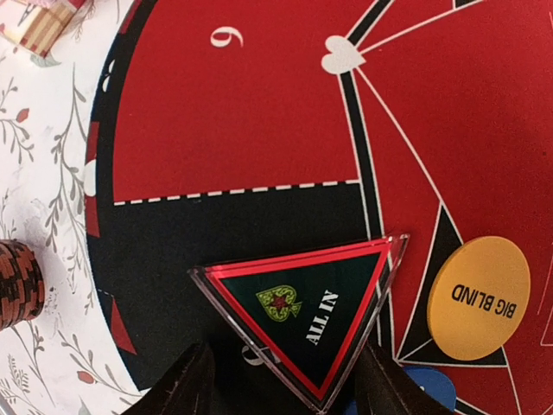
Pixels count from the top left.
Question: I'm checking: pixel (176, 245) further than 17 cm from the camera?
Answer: no

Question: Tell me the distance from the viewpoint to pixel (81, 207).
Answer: Approximately 10.2 cm.

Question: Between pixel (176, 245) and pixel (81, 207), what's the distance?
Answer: Looks like 4.8 cm.

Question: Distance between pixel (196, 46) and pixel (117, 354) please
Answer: About 12.8 cm, straight-line.

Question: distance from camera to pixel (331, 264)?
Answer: 9.3 cm, roughly.

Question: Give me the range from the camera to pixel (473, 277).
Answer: 8.8 cm or so.

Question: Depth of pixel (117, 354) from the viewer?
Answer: Pixel (117, 354) sits about 10.1 cm away.

